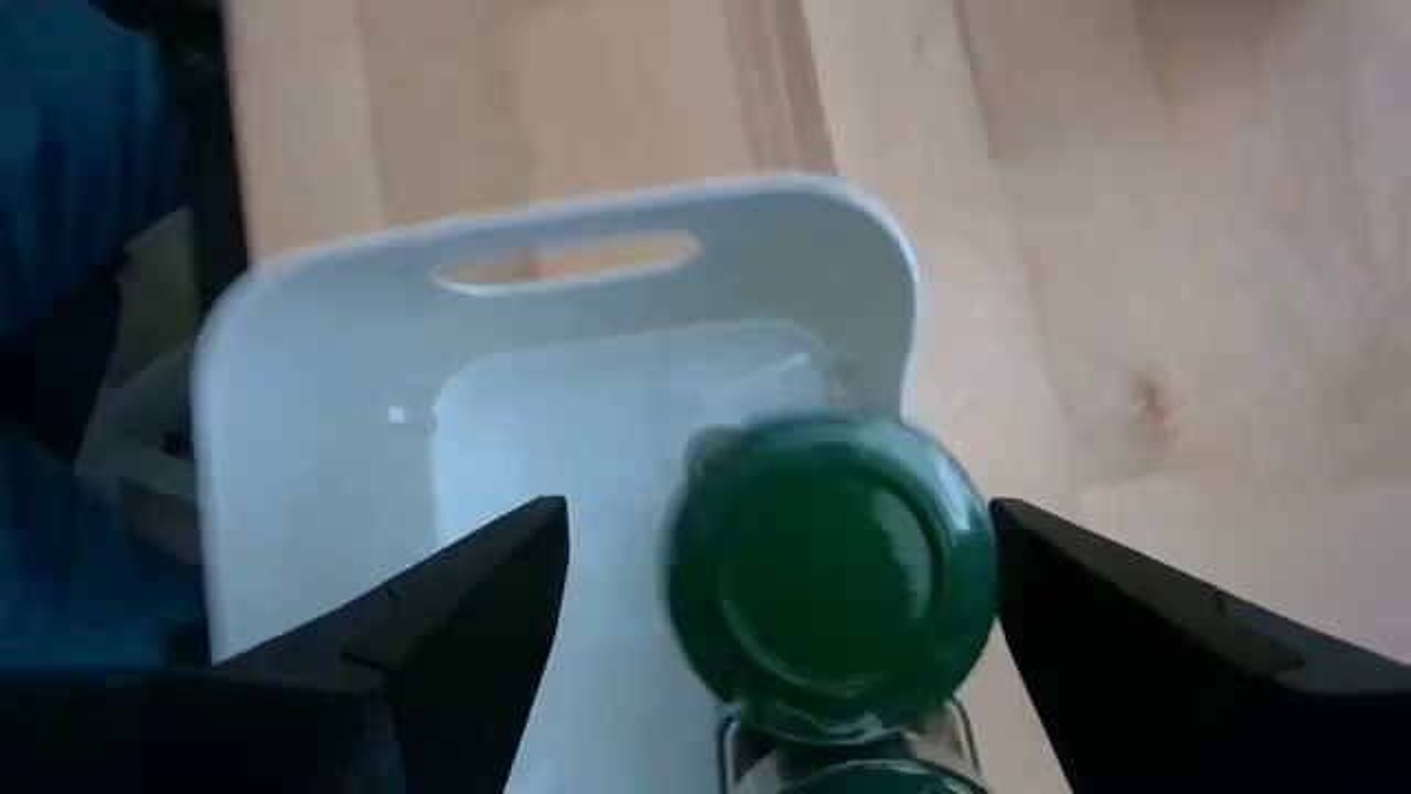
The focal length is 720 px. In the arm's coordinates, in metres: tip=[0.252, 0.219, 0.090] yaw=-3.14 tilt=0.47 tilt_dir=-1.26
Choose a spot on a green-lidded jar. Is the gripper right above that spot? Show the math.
Green-lidded jar: at (830, 565)
Going straight down, the gripper lands at: (777, 522)
Offset right in the picture: about 0.008 m
Offset up in the picture: about -0.003 m
Picture right, in the arm's axes = (cos(yaw), sin(yaw)) = (cos(-3.14), sin(-3.14)) = (-1.000, -0.002)
Picture up, in the arm's axes = (-sin(yaw), cos(yaw)) = (0.002, -1.000)
Move = offset right * picture right + offset up * picture up = 0.008 * (-1.000, -0.002) + (-0.003) * (0.002, -1.000) = (-0.008, 0.003) m
Goal = tip + move = (0.252, 0.219) + (-0.008, 0.003) = (0.244, 0.222) m
Length of the move = sqrt((-0.008)^2 + 0.003^2) = 0.009 m
Lined up (within 0.02 m)? 0.009 < 0.02, so yes
